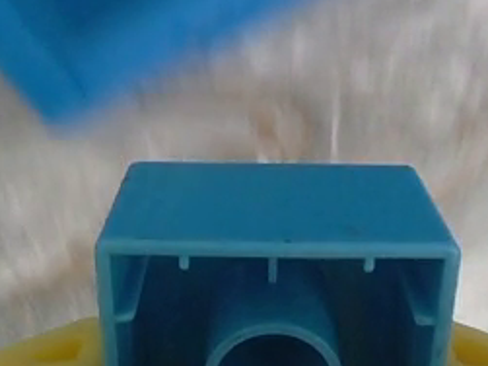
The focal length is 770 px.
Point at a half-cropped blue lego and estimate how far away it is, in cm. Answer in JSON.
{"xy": [277, 296], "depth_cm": 7.2}
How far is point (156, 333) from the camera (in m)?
0.080
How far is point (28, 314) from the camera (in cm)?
23.4
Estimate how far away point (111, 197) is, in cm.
24.0
